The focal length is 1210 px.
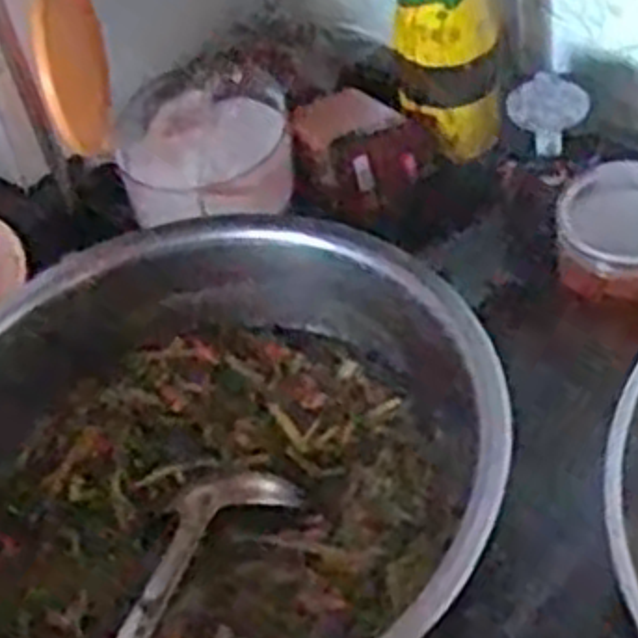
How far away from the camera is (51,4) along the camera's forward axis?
0.817 metres

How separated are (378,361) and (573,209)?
155 mm

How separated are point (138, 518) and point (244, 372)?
0.107 meters

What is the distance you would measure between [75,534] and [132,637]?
0.414 ft

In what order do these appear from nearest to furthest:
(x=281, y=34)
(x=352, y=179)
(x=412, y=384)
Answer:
1. (x=412, y=384)
2. (x=352, y=179)
3. (x=281, y=34)

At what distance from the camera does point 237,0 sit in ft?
2.991

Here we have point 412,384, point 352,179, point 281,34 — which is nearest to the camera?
point 412,384

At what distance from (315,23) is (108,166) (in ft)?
0.675

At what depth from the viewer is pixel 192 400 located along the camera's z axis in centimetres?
73.7

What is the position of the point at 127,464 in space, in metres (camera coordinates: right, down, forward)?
(-0.110, 0.082, 0.715)

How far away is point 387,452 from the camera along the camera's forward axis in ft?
2.287

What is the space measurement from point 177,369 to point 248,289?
0.065 metres

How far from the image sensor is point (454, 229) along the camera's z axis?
0.830 metres

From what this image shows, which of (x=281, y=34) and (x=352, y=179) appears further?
(x=281, y=34)

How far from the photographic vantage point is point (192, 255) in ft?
2.476

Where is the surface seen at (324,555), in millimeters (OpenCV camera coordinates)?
(3, 124, 656)

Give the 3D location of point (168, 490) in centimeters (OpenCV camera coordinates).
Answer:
(-8.5, 9.6, 70.4)

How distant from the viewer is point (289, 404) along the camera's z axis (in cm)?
73.0

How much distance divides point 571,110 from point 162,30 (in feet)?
1.059

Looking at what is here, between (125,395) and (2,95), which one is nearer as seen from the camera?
(125,395)

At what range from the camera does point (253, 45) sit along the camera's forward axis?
940mm

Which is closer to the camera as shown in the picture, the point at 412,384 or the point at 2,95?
the point at 412,384

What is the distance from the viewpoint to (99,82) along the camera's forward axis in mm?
879
